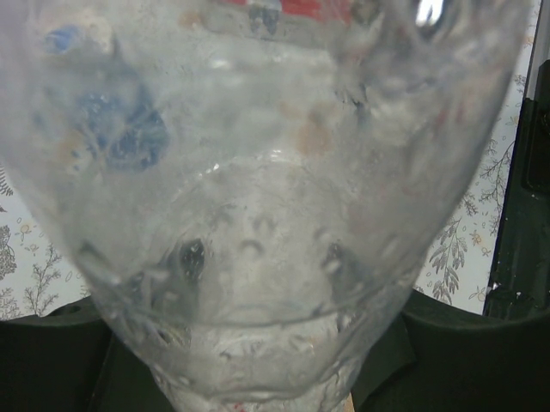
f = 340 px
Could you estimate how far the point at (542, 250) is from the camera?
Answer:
37.2cm
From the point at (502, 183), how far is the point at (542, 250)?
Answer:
8.5cm
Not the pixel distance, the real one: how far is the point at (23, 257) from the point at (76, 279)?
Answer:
7.0cm
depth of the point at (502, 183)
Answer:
39.6cm
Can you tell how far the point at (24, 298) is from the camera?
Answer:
35.9cm
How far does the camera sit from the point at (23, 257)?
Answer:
37.4cm
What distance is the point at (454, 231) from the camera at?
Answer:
37.7cm
